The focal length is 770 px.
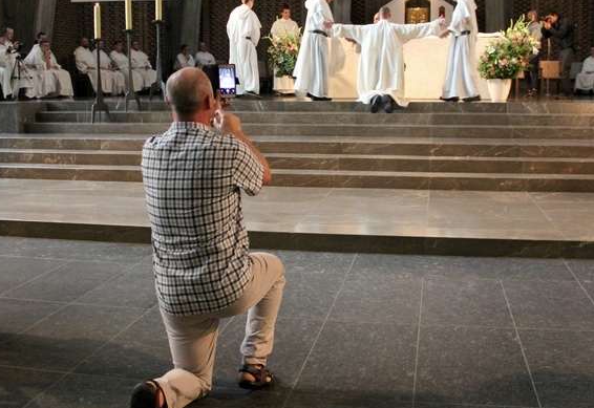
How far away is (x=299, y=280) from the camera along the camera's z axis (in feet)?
15.6

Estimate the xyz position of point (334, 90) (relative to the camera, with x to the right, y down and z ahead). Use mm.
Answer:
(599, -1825, 12408)

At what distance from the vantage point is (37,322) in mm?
3887

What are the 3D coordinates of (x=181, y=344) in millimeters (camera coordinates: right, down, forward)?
(-430, 521, 2861)

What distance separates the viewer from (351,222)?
233 inches

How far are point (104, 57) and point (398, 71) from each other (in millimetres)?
7882

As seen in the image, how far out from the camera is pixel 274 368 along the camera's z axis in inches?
130

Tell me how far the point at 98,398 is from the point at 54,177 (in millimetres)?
5955

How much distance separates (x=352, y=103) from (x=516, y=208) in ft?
14.6

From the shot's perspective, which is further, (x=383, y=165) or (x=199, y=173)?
(x=383, y=165)

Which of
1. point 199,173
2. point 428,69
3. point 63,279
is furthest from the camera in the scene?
point 428,69

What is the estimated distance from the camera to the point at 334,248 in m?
5.49

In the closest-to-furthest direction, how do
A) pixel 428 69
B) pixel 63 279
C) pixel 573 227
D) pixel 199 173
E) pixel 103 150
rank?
pixel 199 173 → pixel 63 279 → pixel 573 227 → pixel 103 150 → pixel 428 69

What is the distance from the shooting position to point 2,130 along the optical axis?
1031 centimetres

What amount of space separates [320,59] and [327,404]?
29.4 feet

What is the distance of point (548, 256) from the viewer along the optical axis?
5.28m

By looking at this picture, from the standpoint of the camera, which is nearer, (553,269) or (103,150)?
(553,269)

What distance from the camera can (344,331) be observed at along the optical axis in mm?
3778

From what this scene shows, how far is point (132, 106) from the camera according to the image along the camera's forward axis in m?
11.5

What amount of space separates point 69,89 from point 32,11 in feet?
5.17

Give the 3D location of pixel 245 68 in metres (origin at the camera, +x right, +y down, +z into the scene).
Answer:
(-0.89, -2.31, 13.09)

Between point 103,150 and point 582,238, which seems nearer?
point 582,238

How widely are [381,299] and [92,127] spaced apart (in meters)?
6.84
